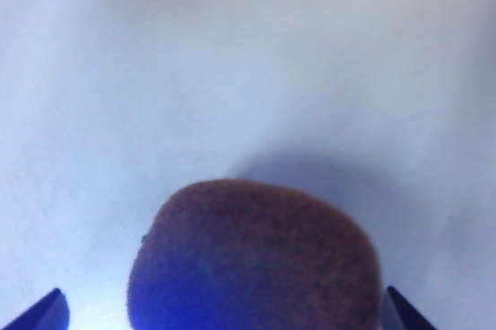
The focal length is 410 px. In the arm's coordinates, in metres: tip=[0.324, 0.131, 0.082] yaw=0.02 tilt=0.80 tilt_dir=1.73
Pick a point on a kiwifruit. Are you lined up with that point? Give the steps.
Kiwifruit: at (252, 267)
Spot straight below the gripper: (228, 292)
Error right in the picture ~ 0.006 m
Error up in the picture ~ 0.006 m
Picture right, in the arm's axes = (cos(yaw), sin(yaw)) = (cos(0.02), sin(0.02)) = (1.000, 0.020)
Picture up, in the arm's axes = (-sin(yaw), cos(yaw)) = (-0.020, 1.000)
Move = error right * picture right + error up * picture up = 0.006 * (1.000, 0.020) + 0.006 * (-0.020, 1.000) = (0.006, 0.006) m
New position = tip + move = (0.324, 0.131) + (0.006, 0.006) = (0.330, 0.137) m
Length of the move = sqrt(0.006**2 + 0.006**2) = 0.008 m
Lined up (within 0.02 m)? 0.008 < 0.02, so yes
